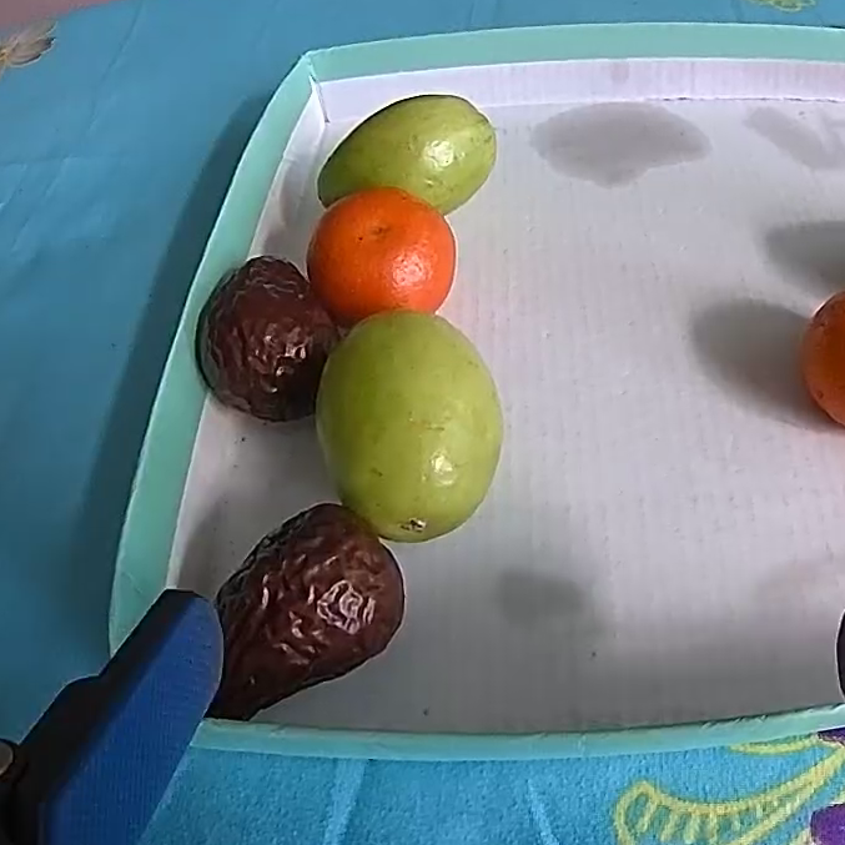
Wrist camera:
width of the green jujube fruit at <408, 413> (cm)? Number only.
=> 4
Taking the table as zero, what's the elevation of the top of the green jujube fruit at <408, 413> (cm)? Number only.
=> 4
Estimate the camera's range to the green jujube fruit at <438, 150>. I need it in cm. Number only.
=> 20
